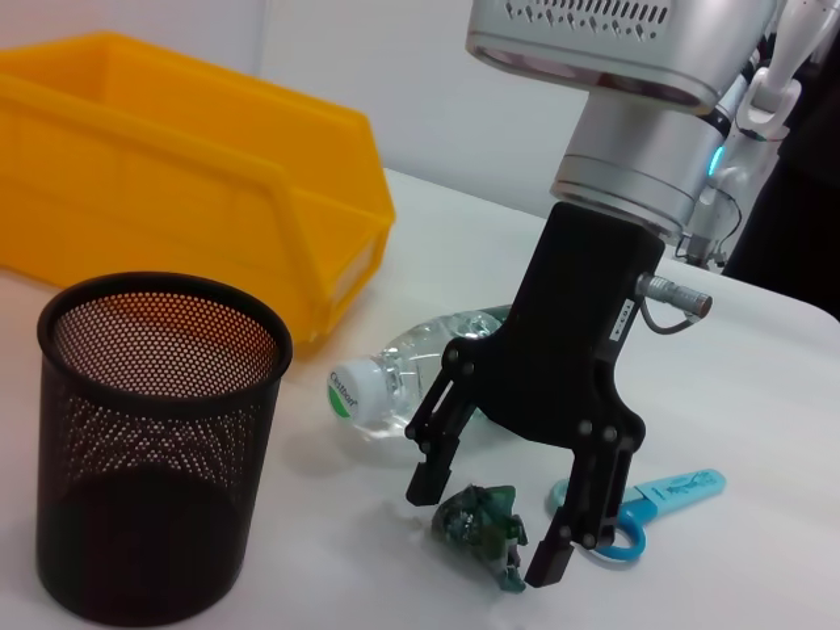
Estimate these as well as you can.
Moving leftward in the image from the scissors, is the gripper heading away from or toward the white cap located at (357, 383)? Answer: Toward
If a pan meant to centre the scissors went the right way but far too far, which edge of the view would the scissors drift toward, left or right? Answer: Left
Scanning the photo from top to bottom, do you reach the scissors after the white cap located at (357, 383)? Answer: Yes
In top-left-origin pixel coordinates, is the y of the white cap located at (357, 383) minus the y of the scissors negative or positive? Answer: Negative
